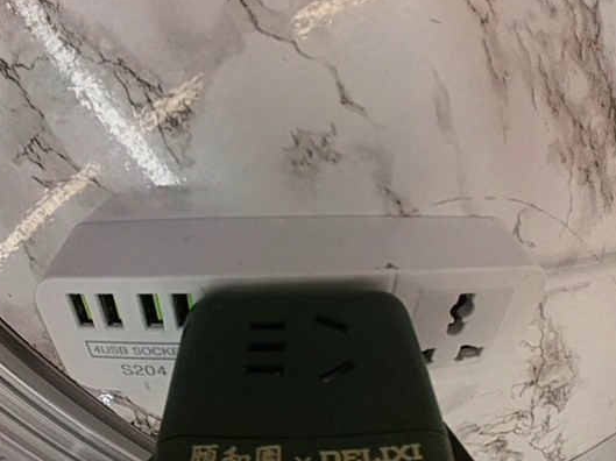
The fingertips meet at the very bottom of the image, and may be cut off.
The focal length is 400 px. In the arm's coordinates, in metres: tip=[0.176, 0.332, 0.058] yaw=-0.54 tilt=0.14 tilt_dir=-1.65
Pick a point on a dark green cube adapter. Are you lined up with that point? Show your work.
Dark green cube adapter: pixel (304, 427)
Where the gripper would land: (280, 304)
Error right in the picture: about 0.001 m
Error up in the picture: about 0.031 m, after correcting for the viewing angle (in raw pixels, the point is below the landing spot)
Picture right, in the arm's axes = (cos(yaw), sin(yaw)) = (cos(-0.54), sin(-0.54)) = (0.858, -0.514)
Picture up, in the arm's axes = (-sin(yaw), cos(yaw)) = (0.514, 0.858)
Move = error right * picture right + error up * picture up = 0.001 * (0.858, -0.514) + 0.031 * (0.514, 0.858) = (0.017, 0.026) m
New position = tip + move = (0.176, 0.332) + (0.017, 0.026) = (0.193, 0.358) m
Distance to move = sqrt(0.017^2 + 0.026^2) = 0.031 m
Lined up (within 0.02 m)? 0.031 >= 0.02, so no
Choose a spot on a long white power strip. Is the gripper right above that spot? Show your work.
Long white power strip: pixel (118, 291)
Where the gripper would land: (280, 304)
Error right in the picture: about -0.044 m
Error up in the picture: about 0.031 m
Picture right, in the arm's axes = (cos(yaw), sin(yaw)) = (cos(-0.54), sin(-0.54)) = (0.858, -0.514)
Picture up, in the arm's axes = (-sin(yaw), cos(yaw)) = (0.514, 0.858)
Move = error right * picture right + error up * picture up = -0.044 * (0.858, -0.514) + 0.031 * (0.514, 0.858) = (-0.022, 0.049) m
New position = tip + move = (0.176, 0.332) + (-0.022, 0.049) = (0.154, 0.381) m
Distance to move = sqrt((-0.022)^2 + 0.049^2) = 0.054 m
Lined up (within 0.02 m)? 0.054 >= 0.02, so no
